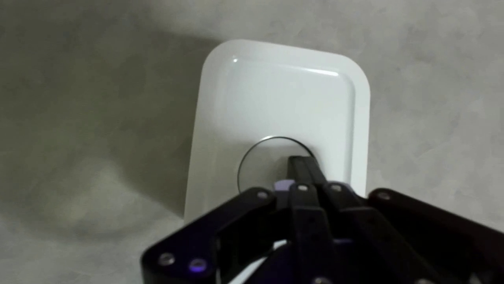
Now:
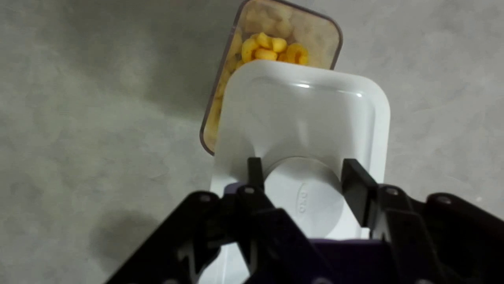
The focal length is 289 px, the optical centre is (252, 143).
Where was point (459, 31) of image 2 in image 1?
[433, 60]
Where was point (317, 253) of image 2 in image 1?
on the gripper
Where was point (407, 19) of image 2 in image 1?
[377, 58]
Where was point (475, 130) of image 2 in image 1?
[486, 160]
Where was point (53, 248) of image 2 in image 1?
out of view
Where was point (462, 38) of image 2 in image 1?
[438, 67]
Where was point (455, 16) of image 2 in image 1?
[424, 46]
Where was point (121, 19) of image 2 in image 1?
[27, 127]
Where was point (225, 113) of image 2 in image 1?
moved
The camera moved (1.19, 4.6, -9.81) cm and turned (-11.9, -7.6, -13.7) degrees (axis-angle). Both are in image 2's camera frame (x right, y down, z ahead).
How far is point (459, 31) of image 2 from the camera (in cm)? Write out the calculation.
Same point in image 1: (433, 60)
Lens distortion: small
Corrected for the turn = (433, 60) rotated by (11.9, 7.6, 13.7) degrees = (534, 38)
Disparity in x = 534 − 459 = 75 px
Pixels from centre = 534 − 252 = 282 px
Depth = (focal length × move right − pixels from centre × move ahead) / disparity = (289 × 1.19 − 282 × (-9.81)) / 75 = (343.91 − (-2766.42)) / 75 = 3110.33 / 75 = 41.5 cm
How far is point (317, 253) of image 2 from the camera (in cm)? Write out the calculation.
Same point in image 1: it moves with the camera, so can't triangulate
Depth ≈ 7.9 cm
